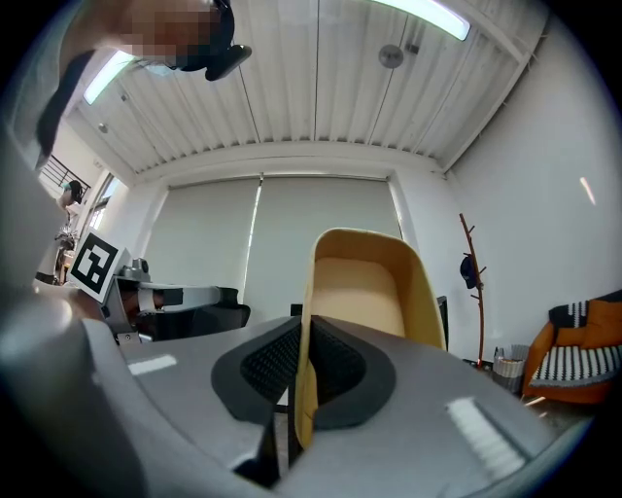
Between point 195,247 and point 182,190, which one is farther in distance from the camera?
point 182,190

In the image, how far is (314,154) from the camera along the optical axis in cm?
160.5

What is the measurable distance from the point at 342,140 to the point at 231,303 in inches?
84.42

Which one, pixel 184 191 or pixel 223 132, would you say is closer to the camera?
pixel 223 132

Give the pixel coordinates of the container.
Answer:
(365, 291)

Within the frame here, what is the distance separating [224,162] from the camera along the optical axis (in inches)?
62.83

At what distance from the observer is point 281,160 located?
1.620m

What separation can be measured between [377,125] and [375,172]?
579 mm

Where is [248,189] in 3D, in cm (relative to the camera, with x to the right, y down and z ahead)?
(-78.7, -72.2, 170.5)

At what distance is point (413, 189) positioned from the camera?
59.27 inches

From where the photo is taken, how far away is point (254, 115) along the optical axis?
1250mm

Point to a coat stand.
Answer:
(481, 308)

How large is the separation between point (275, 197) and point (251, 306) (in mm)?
1210

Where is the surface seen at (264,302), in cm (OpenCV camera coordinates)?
(-42.3, 52.2, 127.2)

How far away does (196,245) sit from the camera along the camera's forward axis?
1451 mm

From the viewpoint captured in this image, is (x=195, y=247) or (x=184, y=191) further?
(x=184, y=191)

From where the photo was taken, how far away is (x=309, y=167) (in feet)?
5.571

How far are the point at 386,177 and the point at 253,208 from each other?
1.763 metres

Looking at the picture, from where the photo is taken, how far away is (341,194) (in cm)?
168.8
